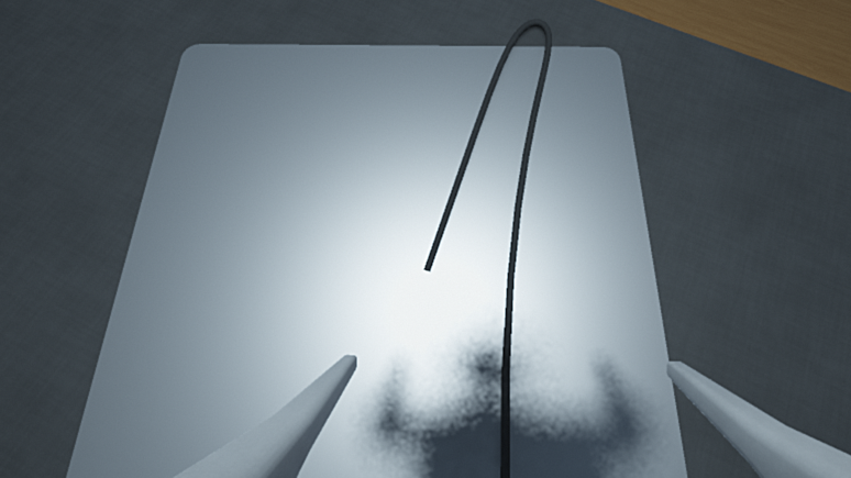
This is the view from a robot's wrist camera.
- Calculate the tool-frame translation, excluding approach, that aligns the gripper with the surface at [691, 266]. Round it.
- 5 inches right and 0 inches up
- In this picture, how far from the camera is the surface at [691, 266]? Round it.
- ~9 inches
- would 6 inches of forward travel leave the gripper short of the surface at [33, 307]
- no
